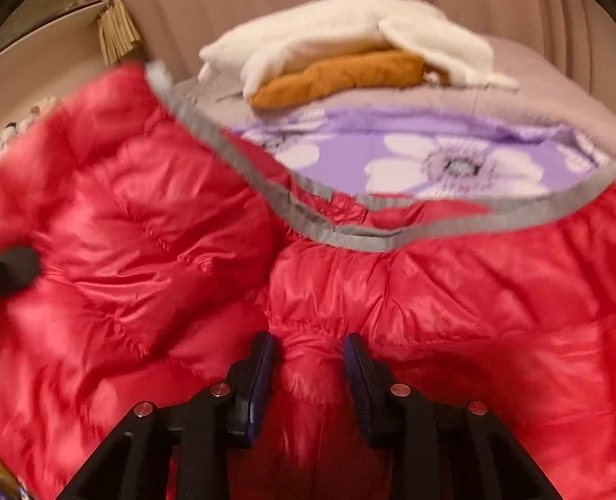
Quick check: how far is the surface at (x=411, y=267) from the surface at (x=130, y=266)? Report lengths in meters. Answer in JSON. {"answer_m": 0.131}
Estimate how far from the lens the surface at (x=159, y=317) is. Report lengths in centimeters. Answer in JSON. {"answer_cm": 9.4}
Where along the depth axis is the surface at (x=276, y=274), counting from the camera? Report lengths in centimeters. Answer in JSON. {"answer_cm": 13.5}
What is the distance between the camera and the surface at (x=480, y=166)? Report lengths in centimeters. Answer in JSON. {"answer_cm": 25.7}
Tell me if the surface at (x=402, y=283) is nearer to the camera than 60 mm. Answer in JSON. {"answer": false}
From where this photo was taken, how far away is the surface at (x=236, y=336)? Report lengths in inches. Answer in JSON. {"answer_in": 4.4}
